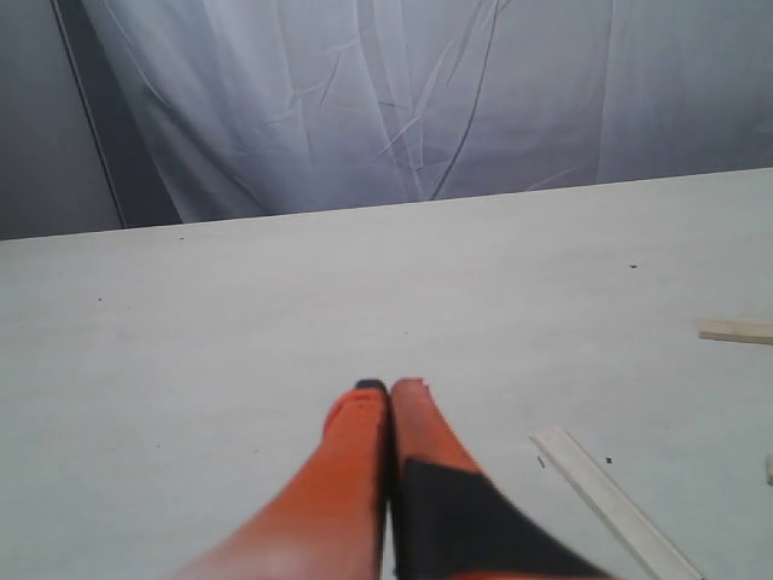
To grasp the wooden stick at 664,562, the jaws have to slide right.
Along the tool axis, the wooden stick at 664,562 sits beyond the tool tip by 12.5 centimeters.
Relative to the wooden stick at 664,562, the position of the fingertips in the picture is higher.
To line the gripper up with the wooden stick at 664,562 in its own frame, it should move 13.6 centimeters to the right and 17.1 centimeters down.
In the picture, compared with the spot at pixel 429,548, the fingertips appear higher.
